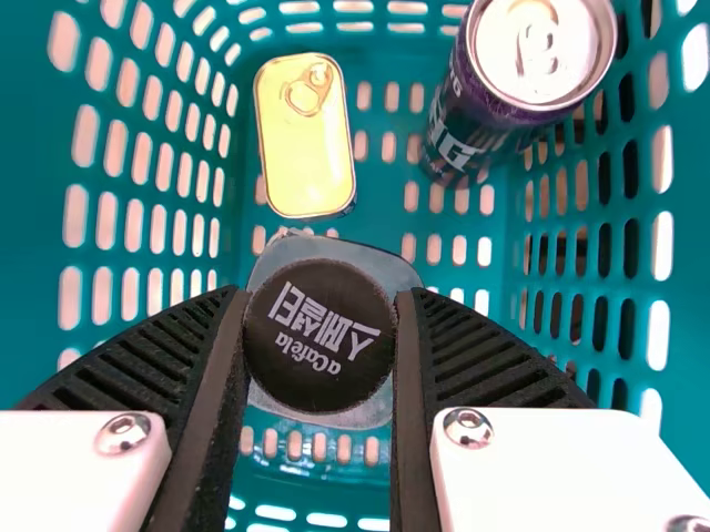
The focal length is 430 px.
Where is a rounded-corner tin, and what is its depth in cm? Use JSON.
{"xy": [305, 145], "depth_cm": 26.5}
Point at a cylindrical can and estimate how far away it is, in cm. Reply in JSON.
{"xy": [544, 55], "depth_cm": 15.9}
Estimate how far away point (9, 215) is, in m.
0.147
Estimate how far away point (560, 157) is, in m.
0.238
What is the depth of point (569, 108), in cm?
15.8
